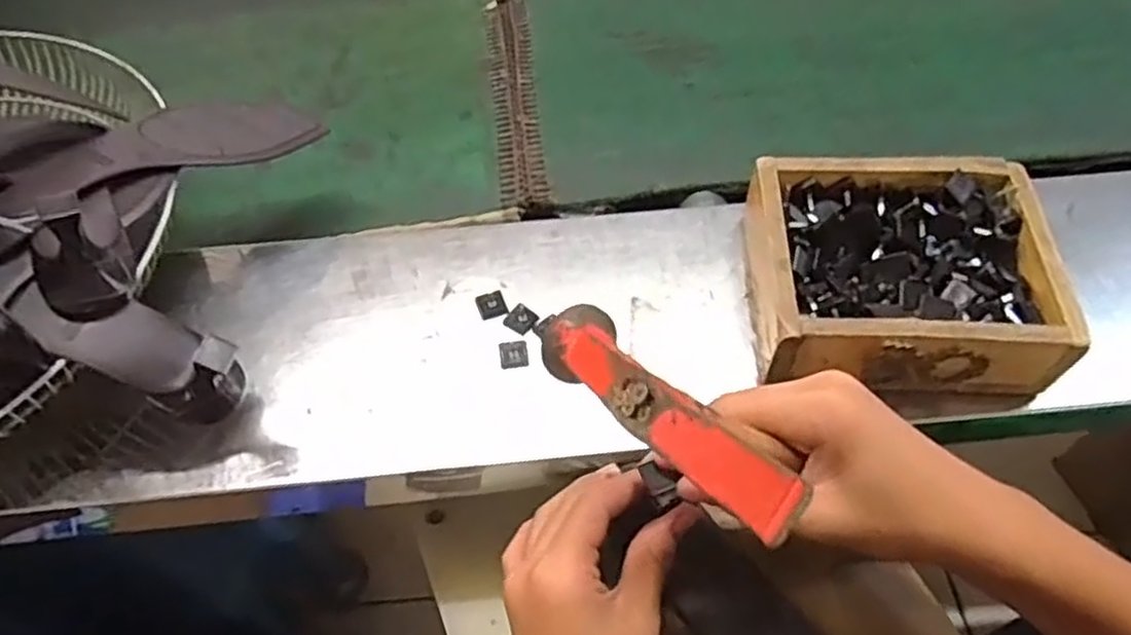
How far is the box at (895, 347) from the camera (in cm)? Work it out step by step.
Opposite edges: (746, 286), (1073, 286)
True size ≈ 21.6 cm
Size in pixels = 1073 - 746 = 327 px
Focal length ≈ 760 px
Distance = focal length × true size / size in pixels = 760 × 21.6 / 327 = 50.2 cm
